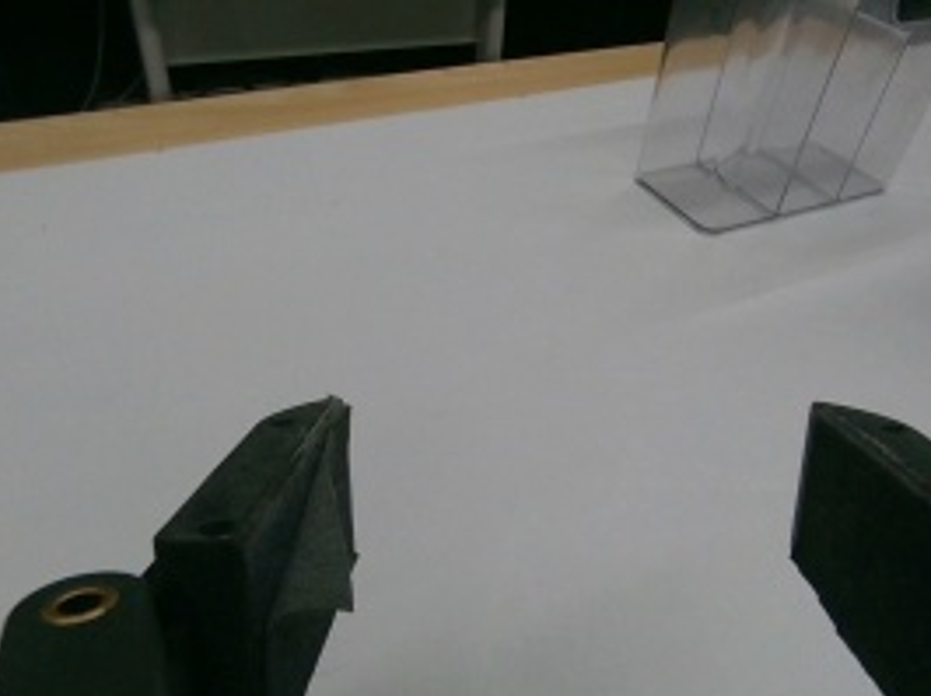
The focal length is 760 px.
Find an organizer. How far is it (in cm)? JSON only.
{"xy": [796, 82], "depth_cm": 30.6}
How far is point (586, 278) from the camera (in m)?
0.31
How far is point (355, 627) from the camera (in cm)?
19.2
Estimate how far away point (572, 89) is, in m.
0.46
